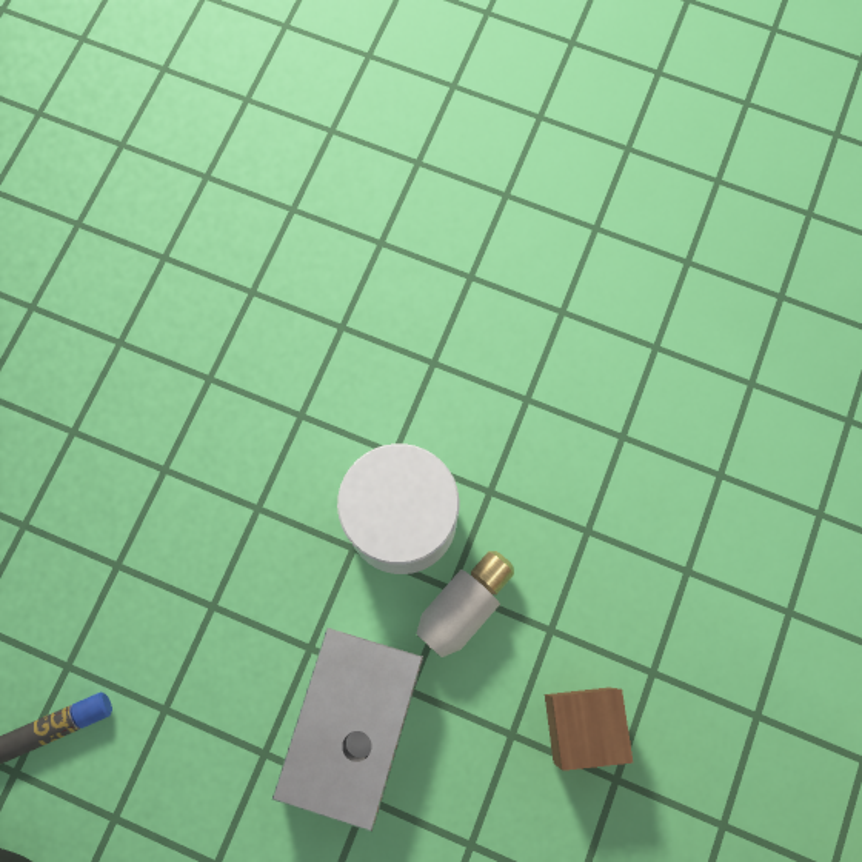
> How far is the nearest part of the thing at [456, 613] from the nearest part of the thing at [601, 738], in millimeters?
34 millimeters.
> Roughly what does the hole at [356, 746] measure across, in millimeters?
10 millimeters.
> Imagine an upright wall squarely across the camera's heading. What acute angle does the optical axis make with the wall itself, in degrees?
14 degrees.
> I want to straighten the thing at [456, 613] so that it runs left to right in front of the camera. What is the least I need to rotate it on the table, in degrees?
48 degrees.
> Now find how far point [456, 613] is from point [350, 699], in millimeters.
49 millimeters.
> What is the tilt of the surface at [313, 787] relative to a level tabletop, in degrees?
0 degrees.
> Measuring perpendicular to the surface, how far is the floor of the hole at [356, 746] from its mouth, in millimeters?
15 millimeters.
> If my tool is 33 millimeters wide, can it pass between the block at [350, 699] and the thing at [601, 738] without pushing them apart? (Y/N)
Y.
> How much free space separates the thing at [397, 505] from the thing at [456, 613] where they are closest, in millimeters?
9 millimeters.
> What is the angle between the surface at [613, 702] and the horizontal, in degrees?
0 degrees.
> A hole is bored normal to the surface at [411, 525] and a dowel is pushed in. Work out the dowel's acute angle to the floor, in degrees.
90 degrees.
